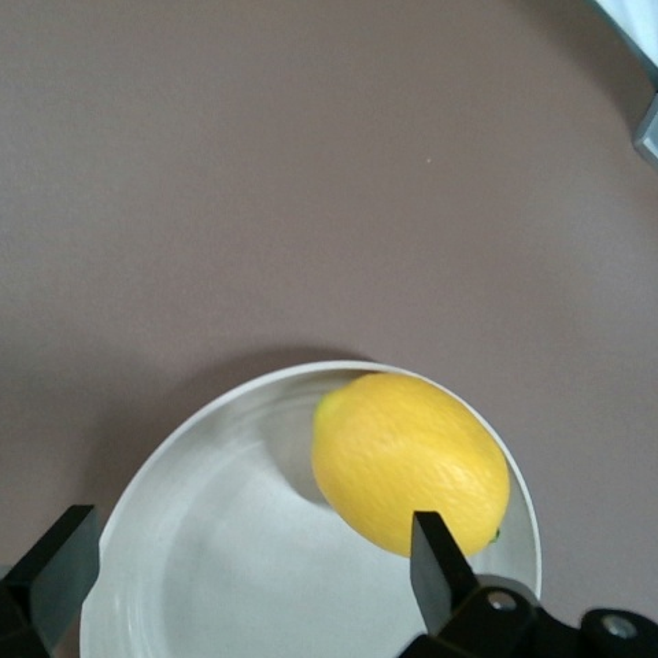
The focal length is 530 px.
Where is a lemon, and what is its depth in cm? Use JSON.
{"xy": [409, 464], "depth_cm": 18.0}
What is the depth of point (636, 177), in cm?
28.5
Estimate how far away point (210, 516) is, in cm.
21.4
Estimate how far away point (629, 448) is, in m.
0.29
